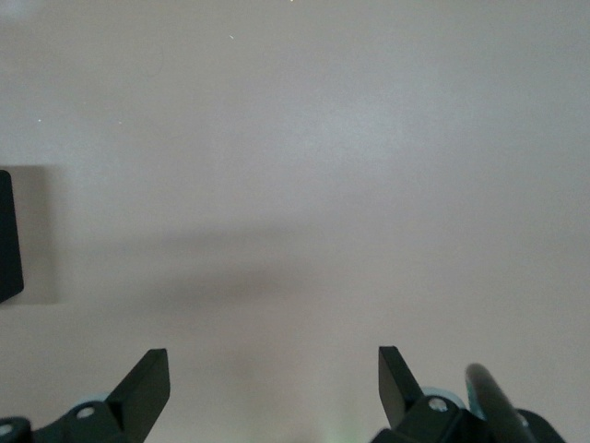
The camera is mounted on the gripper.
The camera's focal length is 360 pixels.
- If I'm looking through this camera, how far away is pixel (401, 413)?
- 0.122 m
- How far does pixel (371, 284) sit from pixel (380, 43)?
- 0.412 m
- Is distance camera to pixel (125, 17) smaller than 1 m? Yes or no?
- yes
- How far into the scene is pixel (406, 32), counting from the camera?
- 0.584 m
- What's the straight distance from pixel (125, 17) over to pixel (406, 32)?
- 0.464 m
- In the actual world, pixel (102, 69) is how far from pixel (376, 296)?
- 0.617 m
